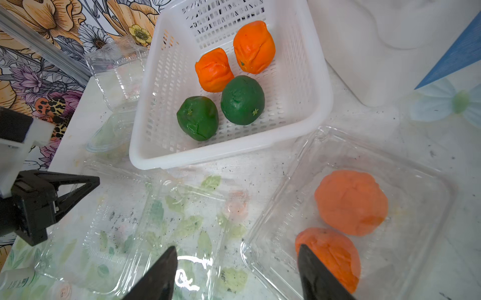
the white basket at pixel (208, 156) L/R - Left
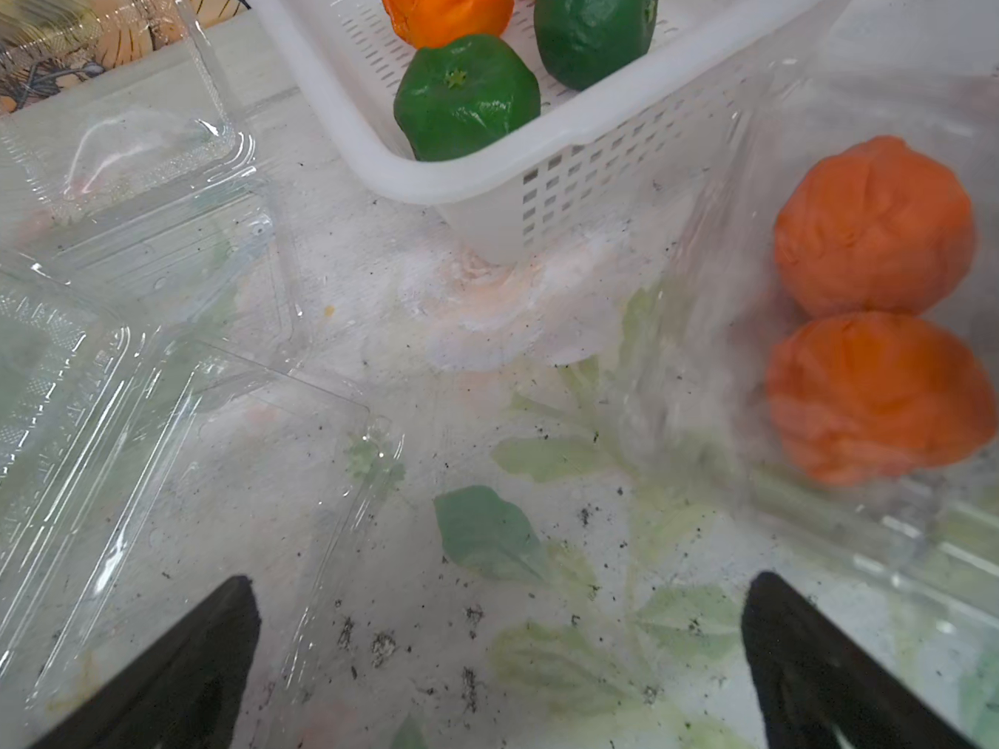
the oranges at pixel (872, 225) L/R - Right
